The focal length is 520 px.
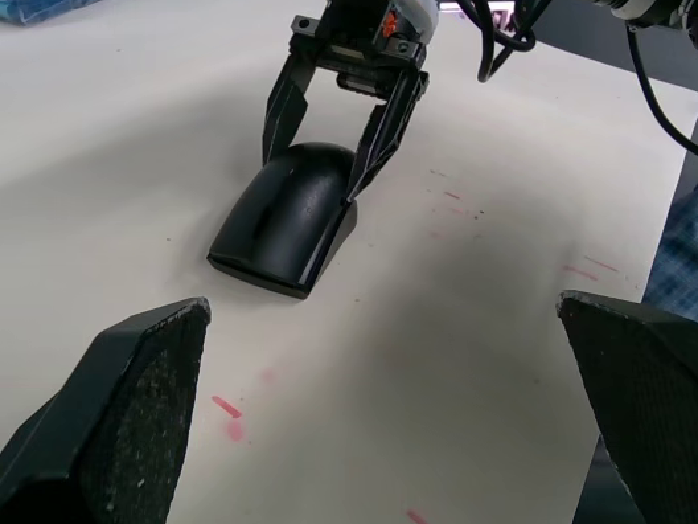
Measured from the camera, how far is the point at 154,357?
7.4 cm

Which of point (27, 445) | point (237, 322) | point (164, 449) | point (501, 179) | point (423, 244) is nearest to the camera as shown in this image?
point (27, 445)

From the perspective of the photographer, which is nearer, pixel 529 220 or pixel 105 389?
pixel 105 389

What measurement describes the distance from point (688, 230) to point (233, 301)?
790mm

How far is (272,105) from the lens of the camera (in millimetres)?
310

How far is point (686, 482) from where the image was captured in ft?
0.224

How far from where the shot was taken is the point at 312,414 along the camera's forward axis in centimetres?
22.1

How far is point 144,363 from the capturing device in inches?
2.77

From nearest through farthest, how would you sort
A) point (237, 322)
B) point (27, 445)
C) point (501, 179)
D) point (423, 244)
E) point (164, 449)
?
point (27, 445) < point (164, 449) < point (237, 322) < point (423, 244) < point (501, 179)

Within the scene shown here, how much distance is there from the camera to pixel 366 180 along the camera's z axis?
29.3 centimetres

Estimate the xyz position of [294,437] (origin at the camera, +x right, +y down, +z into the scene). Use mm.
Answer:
(-22, 71, 211)

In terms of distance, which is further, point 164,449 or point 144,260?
point 144,260

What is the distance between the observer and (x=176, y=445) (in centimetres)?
8.4

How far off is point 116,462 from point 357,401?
6.86 inches

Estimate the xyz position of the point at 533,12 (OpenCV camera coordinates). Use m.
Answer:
(0.107, -0.144, 0.301)

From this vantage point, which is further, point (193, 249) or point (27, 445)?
point (193, 249)

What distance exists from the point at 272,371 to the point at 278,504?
0.061 meters

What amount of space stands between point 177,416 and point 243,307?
0.181 m

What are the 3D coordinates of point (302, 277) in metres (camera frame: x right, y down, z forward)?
(-0.023, 0.008, 0.264)

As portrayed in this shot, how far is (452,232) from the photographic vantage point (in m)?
0.342

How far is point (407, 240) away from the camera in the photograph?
0.327 metres

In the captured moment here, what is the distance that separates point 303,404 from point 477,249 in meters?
0.163

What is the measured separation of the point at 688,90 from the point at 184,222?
68.2 centimetres
